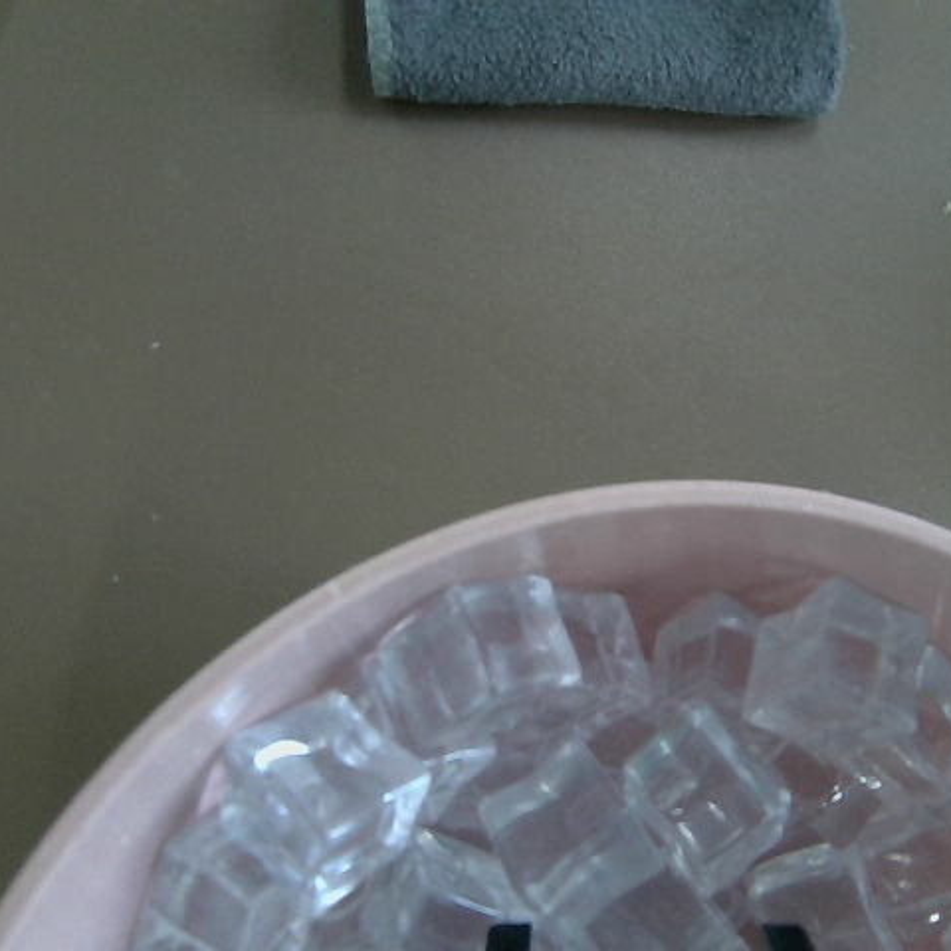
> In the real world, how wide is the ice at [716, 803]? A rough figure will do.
My estimate is 2 cm.
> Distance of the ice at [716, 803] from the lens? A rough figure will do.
The camera is 17 cm from the ice at [716, 803].
